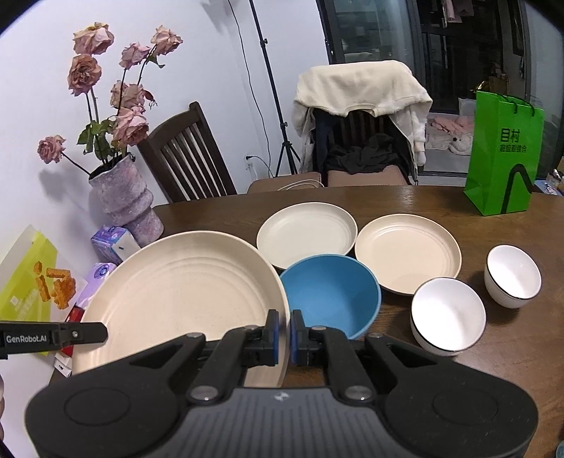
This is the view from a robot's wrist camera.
Guess how far point 462,91 is from the lens. Report lengths in cm. A rough figure will do. -> 244
Looking at this photo, what's the depth of the wooden table near 405,201 (cm)? A rough figure will do. -> 56
Depth order question: does the empty pale plate near 307,234 come after the blue bowl near 331,292 going away from the camera? Return a boolean. -> true
I'd like the distance from the camera to the large cream plate near 176,299. Report lengths in cm. A rough figure will do. -> 19
How far from the camera would you say the empty cream plate near 407,254 is (cm)? A rough figure will do. -> 44
What is the true 3D distance from the ribbed mauve vase near 123,201 to the empty cream plate near 407,254 (cm)? A rough figure will do. -> 63
Is the ribbed mauve vase near 123,201 in excess of 40 centimeters from the lens? Return a boolean. -> true
